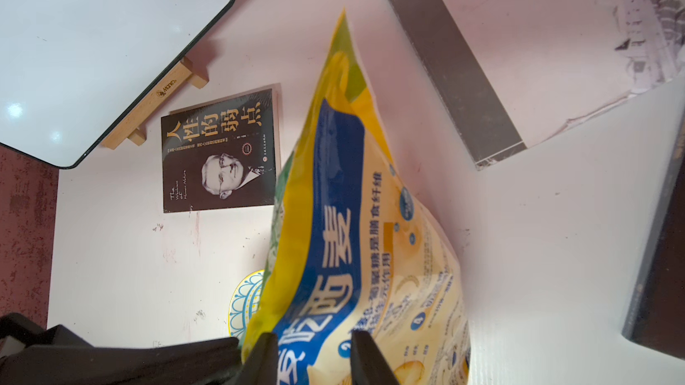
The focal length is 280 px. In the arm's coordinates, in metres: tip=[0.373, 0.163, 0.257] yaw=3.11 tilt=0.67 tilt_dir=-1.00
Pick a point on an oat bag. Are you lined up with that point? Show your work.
Oat bag: pixel (363, 267)
Going straight down, the gripper lands at: (316, 343)
Error right in the picture ~ 0.013 m
Error up in the picture ~ 0.024 m
Picture right, in the arm's axes = (cos(yaw), sin(yaw)) = (cos(3.11), sin(3.11)) = (-1.000, 0.032)
Picture up, in the arm's axes = (-sin(yaw), cos(yaw)) = (-0.032, -1.000)
Move = error right * picture right + error up * picture up = 0.013 * (-1.000, 0.032) + 0.024 * (-0.032, -1.000) = (-0.014, -0.024) m
New position = tip + move = (0.373, 0.163) + (-0.014, -0.024) = (0.359, 0.139) m
Distance to move = sqrt((-0.014)**2 + (-0.024)**2) = 0.028 m
Lined up (within 0.02 m)? 0.028 >= 0.02, so no
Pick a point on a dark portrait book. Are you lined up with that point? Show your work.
Dark portrait book: pixel (219, 141)
Going straight down, the gripper lands at: (316, 343)
Error right in the picture ~ -0.246 m
Error up in the picture ~ 0.138 m
Picture right, in the arm's axes = (cos(yaw), sin(yaw)) = (cos(3.11), sin(3.11)) = (-1.000, 0.032)
Picture up, in the arm's axes = (-sin(yaw), cos(yaw)) = (-0.032, -1.000)
Move = error right * picture right + error up * picture up = -0.246 * (-1.000, 0.032) + 0.138 * (-0.032, -1.000) = (0.242, -0.146) m
New position = tip + move = (0.373, 0.163) + (0.242, -0.146) = (0.615, 0.017) m
Distance to move = sqrt(0.242**2 + (-0.146)**2) = 0.283 m
Lined up (within 0.02 m)? 0.283 >= 0.02, so no
